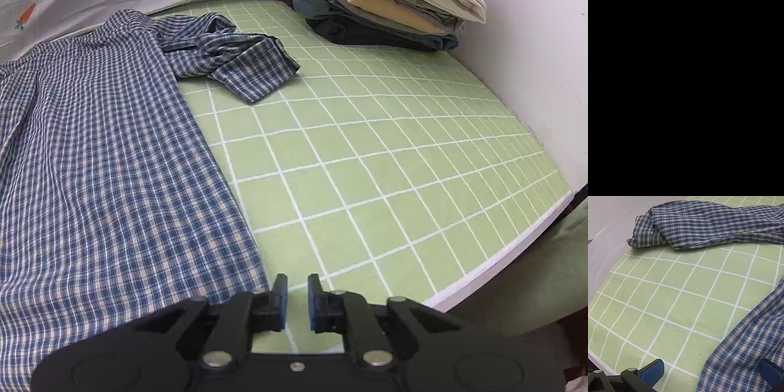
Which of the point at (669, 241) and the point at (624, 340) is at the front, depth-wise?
the point at (624, 340)

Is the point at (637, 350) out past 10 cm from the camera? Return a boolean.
true

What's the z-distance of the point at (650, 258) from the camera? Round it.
27 cm

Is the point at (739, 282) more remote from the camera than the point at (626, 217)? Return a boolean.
false

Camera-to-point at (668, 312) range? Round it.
20 cm

